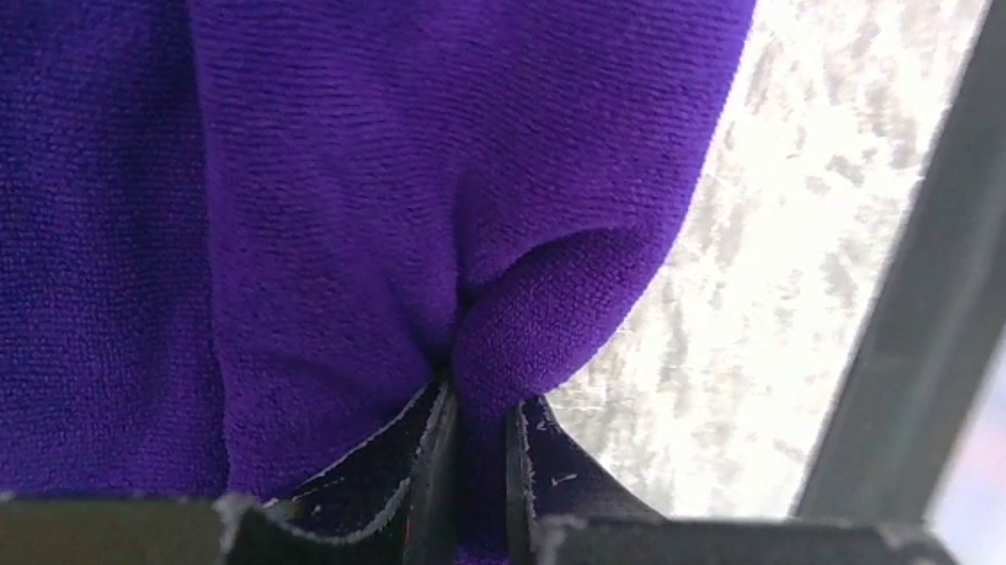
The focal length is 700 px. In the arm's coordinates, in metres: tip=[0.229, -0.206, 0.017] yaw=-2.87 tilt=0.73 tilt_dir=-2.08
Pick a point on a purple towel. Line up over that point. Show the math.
Purple towel: pixel (310, 141)
Spot straight below the gripper: (461, 362)
Gap right in the picture ~ -0.034 m
Gap up in the picture ~ 0.054 m
Picture right, in the arm's axes = (cos(yaw), sin(yaw)) = (cos(-2.87), sin(-2.87)) = (-0.963, -0.268)
Picture up, in the arm's axes = (-sin(yaw), cos(yaw)) = (0.268, -0.963)
Move = gap right * picture right + gap up * picture up = -0.034 * (-0.963, -0.268) + 0.054 * (0.268, -0.963) = (0.047, -0.043) m
New position = tip + move = (0.229, -0.206) + (0.047, -0.043) = (0.276, -0.249) m
Length of the move = sqrt(0.047**2 + (-0.043)**2) = 0.064 m
Already lined up (within 0.02 m)? 0.064 >= 0.02, so no
